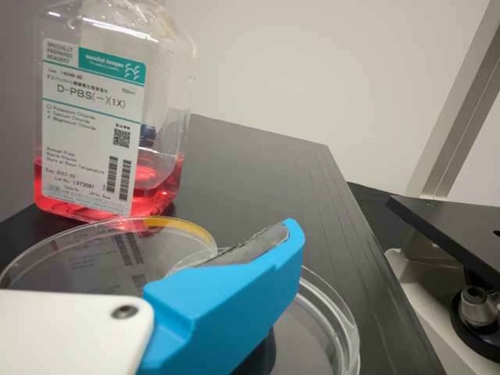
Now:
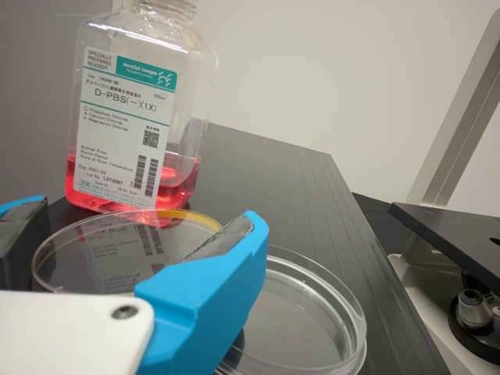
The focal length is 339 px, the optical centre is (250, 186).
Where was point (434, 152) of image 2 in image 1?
[433, 142]
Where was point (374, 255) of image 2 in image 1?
[370, 253]
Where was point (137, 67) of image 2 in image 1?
[101, 59]
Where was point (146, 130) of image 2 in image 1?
[116, 129]
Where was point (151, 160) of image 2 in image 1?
[124, 161]
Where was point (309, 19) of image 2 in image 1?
[302, 7]
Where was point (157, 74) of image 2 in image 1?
[124, 66]
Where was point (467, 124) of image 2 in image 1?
[467, 111]
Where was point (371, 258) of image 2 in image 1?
[367, 258]
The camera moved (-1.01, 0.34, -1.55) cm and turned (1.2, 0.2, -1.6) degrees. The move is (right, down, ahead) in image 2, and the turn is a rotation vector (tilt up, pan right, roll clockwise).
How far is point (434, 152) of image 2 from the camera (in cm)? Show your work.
Same point in image 1: (433, 142)
Lens distortion: small
Without the rotation = (433, 142) rotated by (-1.2, -0.2, 1.6) degrees = (432, 154)
Shift in x = 432 - 434 = -2 px, too small to triangulate
Depth by eye ≈ 36.3 cm
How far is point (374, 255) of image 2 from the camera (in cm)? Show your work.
Same point in image 1: (370, 253)
Lens distortion: small
Without the rotation = (370, 253) rotated by (-1.2, -0.2, 1.6) degrees = (367, 264)
Shift in y = 264 - 255 = 9 px, too small to triangulate
Depth by eye ≈ 24.9 cm
